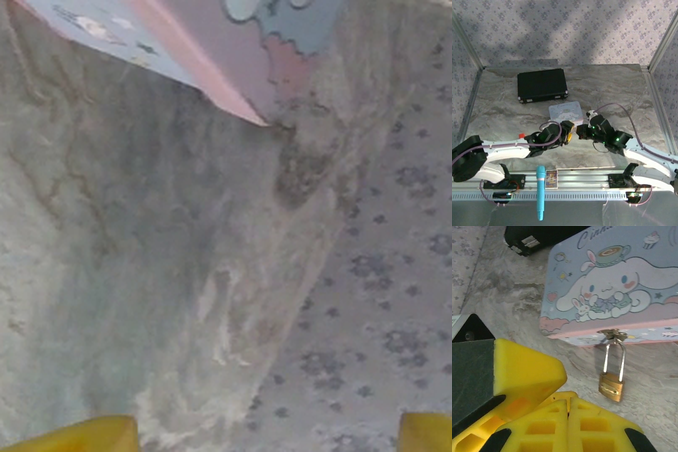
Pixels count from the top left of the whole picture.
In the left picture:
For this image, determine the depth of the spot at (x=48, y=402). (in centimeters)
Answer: 28.9 cm
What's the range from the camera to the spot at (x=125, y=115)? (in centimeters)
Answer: 24.9 cm
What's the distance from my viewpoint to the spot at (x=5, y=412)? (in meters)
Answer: 0.263 m
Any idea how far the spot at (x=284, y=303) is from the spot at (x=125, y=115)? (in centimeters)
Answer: 33.8 cm
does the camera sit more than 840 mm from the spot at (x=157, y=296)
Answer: no
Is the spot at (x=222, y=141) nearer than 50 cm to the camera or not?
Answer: yes
